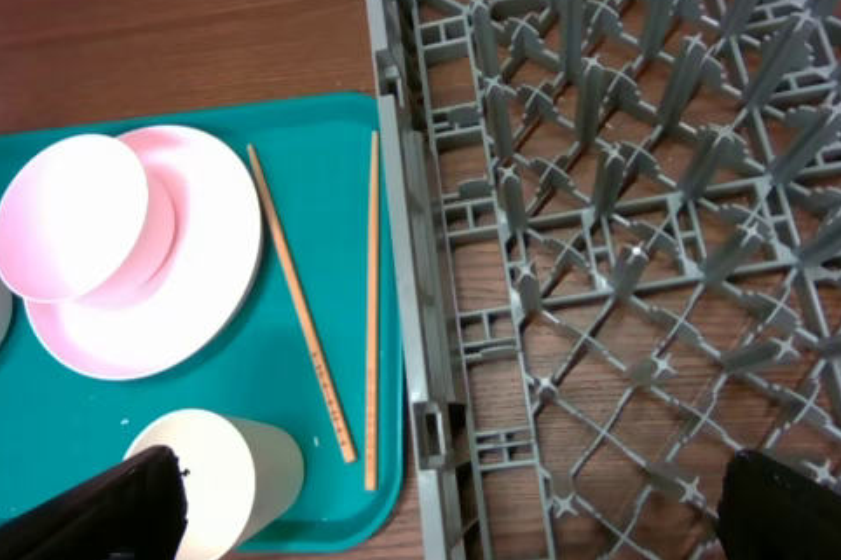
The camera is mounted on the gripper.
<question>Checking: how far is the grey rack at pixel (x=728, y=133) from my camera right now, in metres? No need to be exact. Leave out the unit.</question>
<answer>0.27</answer>
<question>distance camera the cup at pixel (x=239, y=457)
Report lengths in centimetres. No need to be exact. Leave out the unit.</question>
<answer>28</answer>
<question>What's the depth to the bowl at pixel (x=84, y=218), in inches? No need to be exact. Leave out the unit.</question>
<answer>17</answer>
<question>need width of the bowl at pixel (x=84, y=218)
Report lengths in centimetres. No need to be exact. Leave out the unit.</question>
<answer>11</answer>
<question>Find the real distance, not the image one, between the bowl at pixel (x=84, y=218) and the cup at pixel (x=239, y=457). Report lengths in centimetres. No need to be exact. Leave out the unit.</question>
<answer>26</answer>
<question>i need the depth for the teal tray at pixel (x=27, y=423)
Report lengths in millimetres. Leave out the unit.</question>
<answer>400</answer>
